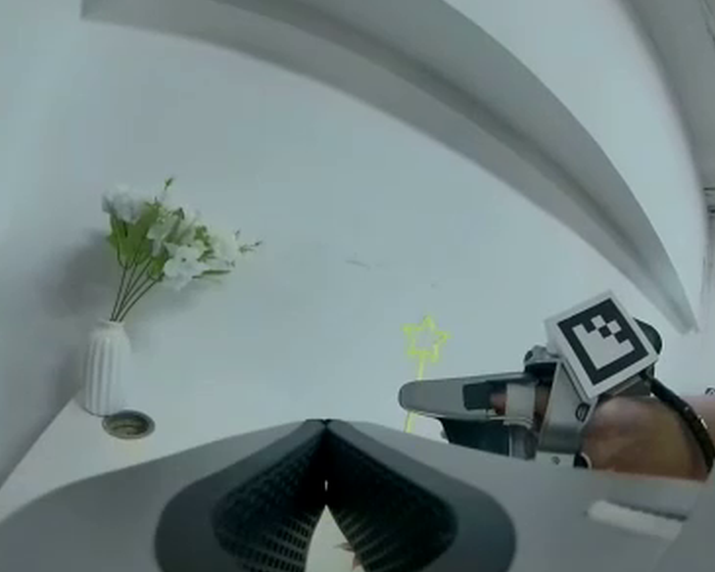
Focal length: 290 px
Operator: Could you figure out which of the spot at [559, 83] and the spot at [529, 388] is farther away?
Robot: the spot at [559, 83]
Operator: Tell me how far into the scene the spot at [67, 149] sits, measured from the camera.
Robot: about 0.278 meters
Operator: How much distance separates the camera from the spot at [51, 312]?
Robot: about 0.292 meters
